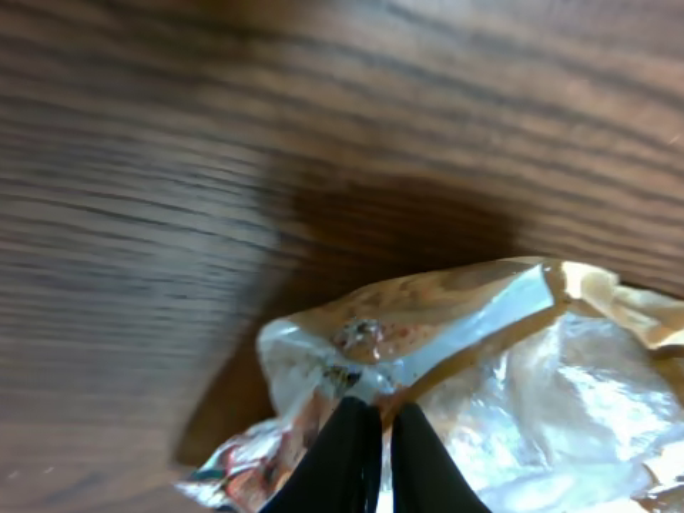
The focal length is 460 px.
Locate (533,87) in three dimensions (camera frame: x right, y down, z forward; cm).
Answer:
(4.0, -3.6, 9.4)

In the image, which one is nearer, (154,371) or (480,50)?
(480,50)

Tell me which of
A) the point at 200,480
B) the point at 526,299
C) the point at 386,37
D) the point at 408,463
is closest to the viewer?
the point at 408,463

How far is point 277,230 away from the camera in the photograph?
11.1cm

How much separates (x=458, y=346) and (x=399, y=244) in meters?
0.029

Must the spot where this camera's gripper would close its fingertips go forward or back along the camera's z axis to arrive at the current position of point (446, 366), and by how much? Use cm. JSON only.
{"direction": "forward", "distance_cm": 1.9}

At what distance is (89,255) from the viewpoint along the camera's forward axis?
0.112 m

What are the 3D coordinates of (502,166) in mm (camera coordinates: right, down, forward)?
(37, -21, 105)

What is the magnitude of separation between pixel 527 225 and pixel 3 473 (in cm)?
18.2

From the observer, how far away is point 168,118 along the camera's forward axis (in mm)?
94

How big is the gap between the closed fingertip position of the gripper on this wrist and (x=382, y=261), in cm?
4.1

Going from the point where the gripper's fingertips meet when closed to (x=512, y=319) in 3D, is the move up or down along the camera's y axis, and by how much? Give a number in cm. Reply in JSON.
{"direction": "up", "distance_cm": 1.8}

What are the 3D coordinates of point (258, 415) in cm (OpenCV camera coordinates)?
(-2.7, 5.1, 15.2)

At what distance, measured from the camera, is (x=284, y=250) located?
0.375ft

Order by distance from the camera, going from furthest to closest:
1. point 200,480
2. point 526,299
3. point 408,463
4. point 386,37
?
point 200,480, point 526,299, point 386,37, point 408,463

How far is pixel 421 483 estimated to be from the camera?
0.061 metres

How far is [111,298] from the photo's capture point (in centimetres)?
12.0

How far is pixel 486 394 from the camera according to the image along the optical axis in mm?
118

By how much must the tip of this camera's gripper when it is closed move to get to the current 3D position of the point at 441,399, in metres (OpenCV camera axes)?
(0.018, 0.002, 0.020)

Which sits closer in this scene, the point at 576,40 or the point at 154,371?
the point at 576,40

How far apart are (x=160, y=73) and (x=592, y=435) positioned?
143 millimetres

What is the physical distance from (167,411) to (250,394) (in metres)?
0.026

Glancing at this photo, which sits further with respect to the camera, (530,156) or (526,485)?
(526,485)

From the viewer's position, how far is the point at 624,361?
0.125 m

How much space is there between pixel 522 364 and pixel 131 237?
0.332ft

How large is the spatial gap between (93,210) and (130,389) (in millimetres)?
61

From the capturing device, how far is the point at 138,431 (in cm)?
15.2
